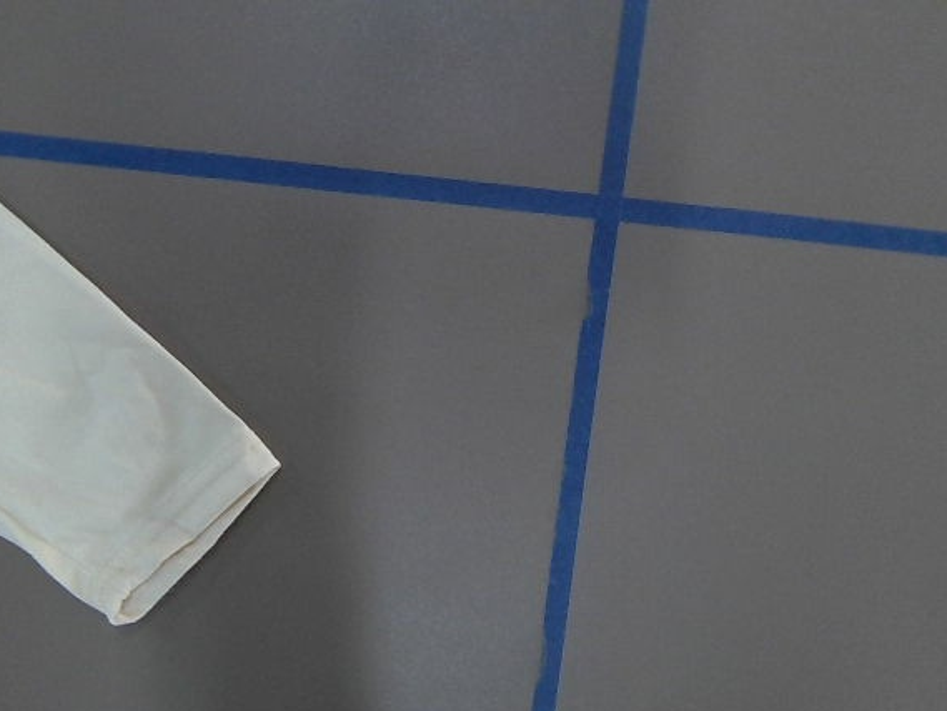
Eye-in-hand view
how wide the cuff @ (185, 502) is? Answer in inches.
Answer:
1.0 in.
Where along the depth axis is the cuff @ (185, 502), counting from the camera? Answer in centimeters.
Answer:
32.3 cm.
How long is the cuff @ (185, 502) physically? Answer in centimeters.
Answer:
9.9 cm.
